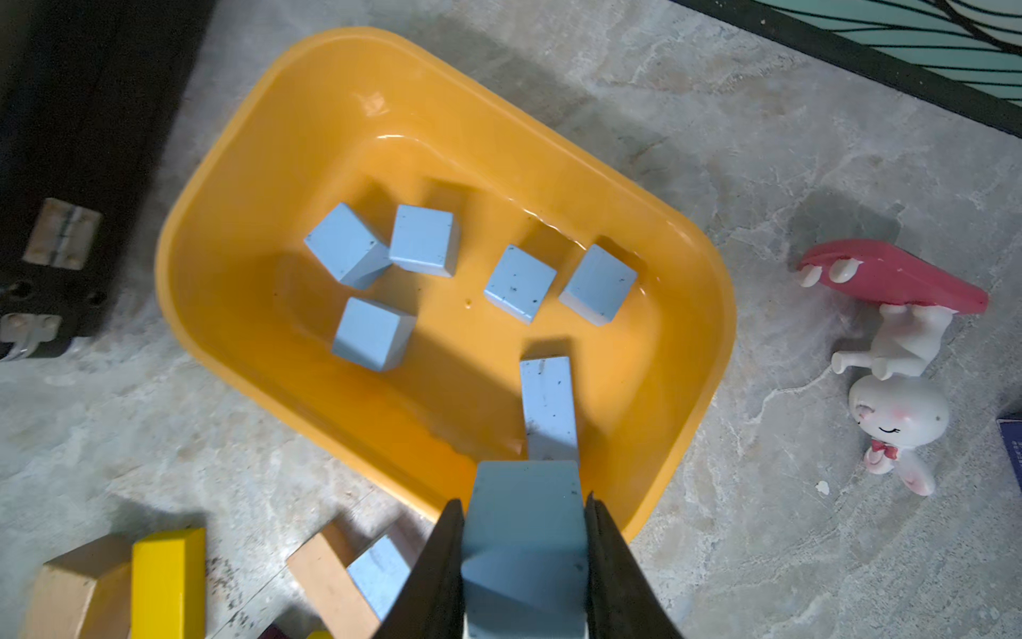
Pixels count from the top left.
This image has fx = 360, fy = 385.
Query: If a scanner read this picture from top to bottom, which of the toy rabbit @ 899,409 or the blue block @ 342,243 would get scanned first?
Result: the blue block
Query: In a mirror-image copy of this photo, is the blue cube @ 427,231 to the right or left of the toy rabbit?
Result: right
Query: Which side of the frame should the arm head for if it wants to touch the toy rabbit: right or left?
Result: right
